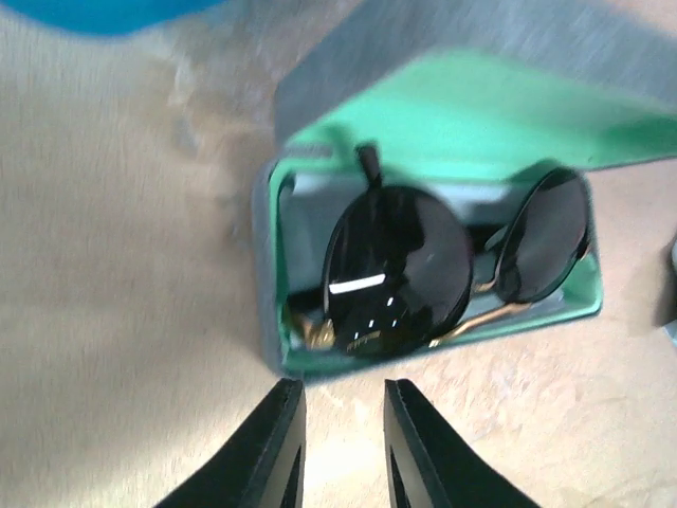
How far does the sunglasses at (397, 265) sit from point (483, 161) (cm)? -> 5.3
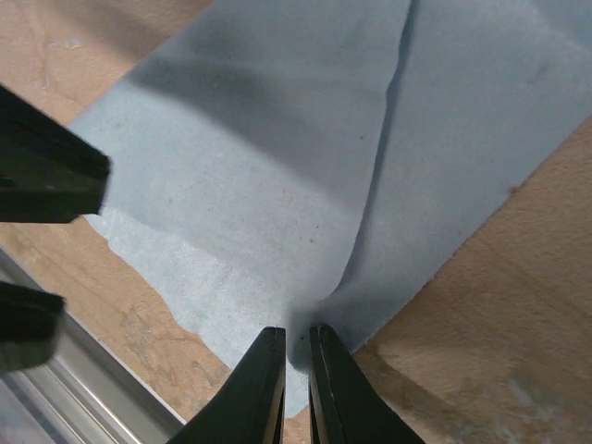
How far does point (417, 88) sit from the cloth at (277, 166) (cm)? -> 3.6
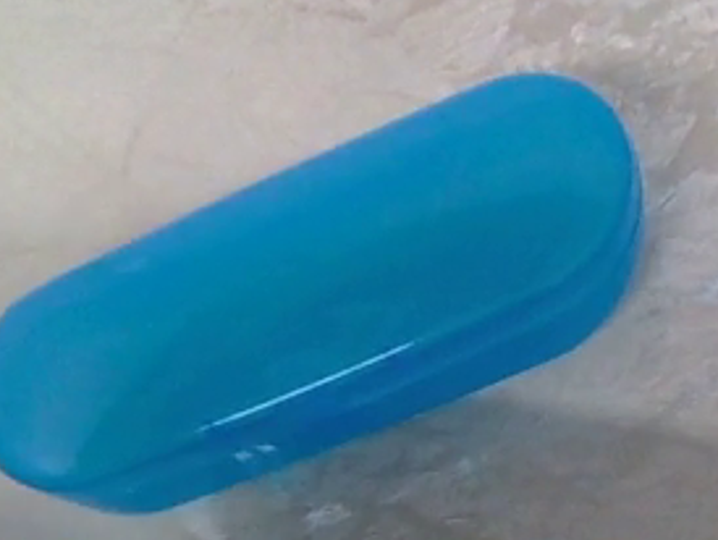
How far does the blue case at (307, 294) sit from point (176, 292) (cm)? -> 3.2
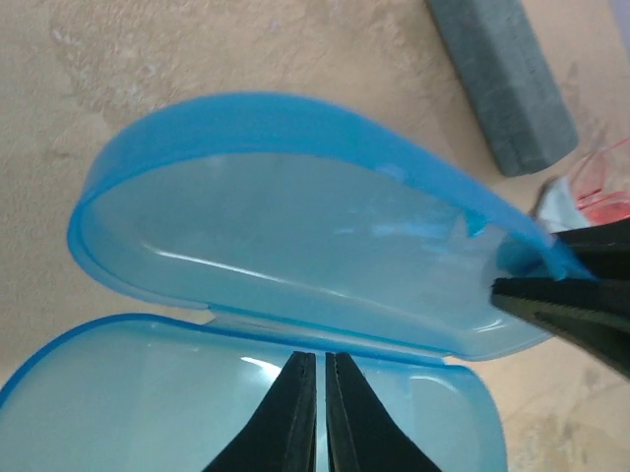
How far does the grey-blue rectangular case at (502, 79) sit from the red-orange sunglasses at (608, 209) (cm)? -> 21.2
